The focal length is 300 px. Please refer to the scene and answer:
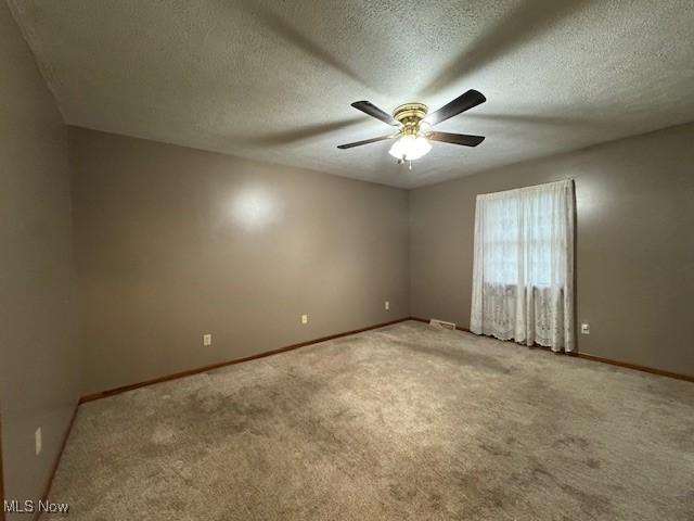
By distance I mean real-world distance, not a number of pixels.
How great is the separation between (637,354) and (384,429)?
9.96ft

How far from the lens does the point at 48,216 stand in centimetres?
190

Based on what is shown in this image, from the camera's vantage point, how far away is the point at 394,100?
2275 mm

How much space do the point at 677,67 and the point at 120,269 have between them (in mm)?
4604

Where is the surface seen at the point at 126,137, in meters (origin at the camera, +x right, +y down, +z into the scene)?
(-2.14, -1.19, 2.86)

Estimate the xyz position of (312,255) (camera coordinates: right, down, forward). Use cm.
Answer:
(-49, -7, 422)

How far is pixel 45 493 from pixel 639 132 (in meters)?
5.47

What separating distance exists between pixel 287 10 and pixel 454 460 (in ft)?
8.61

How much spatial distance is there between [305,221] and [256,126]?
1.59m

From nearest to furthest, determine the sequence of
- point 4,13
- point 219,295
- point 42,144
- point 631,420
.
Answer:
point 4,13, point 42,144, point 631,420, point 219,295

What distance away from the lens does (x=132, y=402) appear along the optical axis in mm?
2572

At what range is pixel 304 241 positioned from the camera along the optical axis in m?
4.12

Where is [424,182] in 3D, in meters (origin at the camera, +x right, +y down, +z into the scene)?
(1.32, -1.32, 5.01)

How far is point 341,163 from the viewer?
3.87 meters

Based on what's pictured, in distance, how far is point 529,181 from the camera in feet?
12.9

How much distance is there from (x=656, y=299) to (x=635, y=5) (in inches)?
114

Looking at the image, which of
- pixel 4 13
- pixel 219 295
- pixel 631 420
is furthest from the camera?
pixel 219 295

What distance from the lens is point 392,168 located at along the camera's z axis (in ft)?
13.6

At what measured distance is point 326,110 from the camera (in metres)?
2.43

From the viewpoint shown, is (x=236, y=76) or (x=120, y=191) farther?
(x=120, y=191)

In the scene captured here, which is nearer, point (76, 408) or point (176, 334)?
point (76, 408)

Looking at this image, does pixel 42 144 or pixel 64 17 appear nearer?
pixel 64 17

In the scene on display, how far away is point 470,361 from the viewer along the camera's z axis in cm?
338
